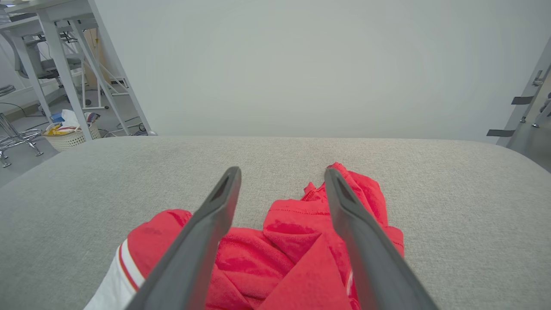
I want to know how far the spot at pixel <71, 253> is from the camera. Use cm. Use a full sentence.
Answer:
Seen from the camera, the spot at pixel <71, 253> lies at a depth of 25.6cm.
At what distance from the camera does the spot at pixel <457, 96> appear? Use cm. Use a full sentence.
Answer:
Seen from the camera, the spot at pixel <457, 96> lies at a depth of 53.2cm.
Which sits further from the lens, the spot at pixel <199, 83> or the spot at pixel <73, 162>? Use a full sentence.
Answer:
Ranking the spot at pixel <73, 162> and the spot at pixel <199, 83> by depth, the farther comes out as the spot at pixel <199, 83>.
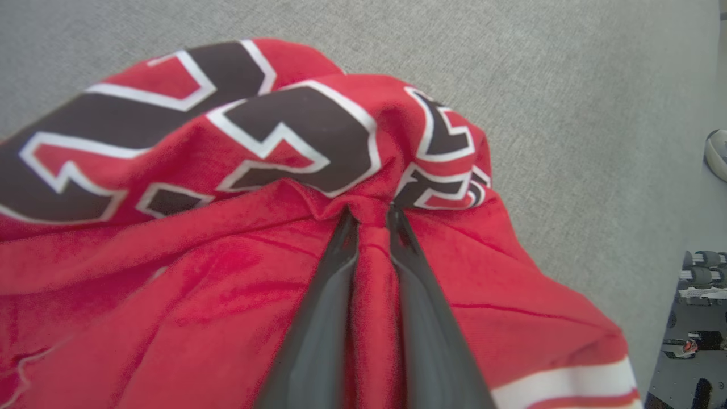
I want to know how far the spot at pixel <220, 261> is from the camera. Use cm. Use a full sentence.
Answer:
Seen from the camera, the spot at pixel <220, 261> lies at a depth of 8.6cm.
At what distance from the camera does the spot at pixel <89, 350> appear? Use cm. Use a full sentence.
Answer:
Seen from the camera, the spot at pixel <89, 350> lies at a depth of 7.4cm.
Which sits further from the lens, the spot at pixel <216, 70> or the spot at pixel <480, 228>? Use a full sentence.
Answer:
Ranking the spot at pixel <480, 228> and the spot at pixel <216, 70> by depth, the farther comes out as the spot at pixel <480, 228>.
